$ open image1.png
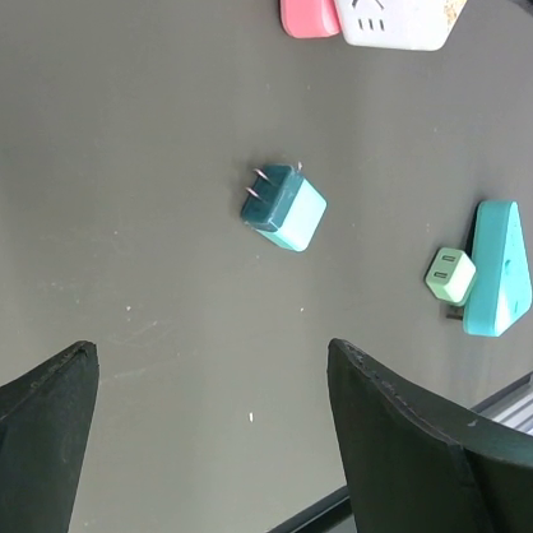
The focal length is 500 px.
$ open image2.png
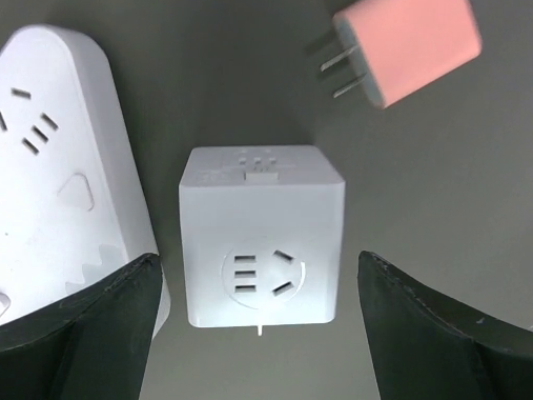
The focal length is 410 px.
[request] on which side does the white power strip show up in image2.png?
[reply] left
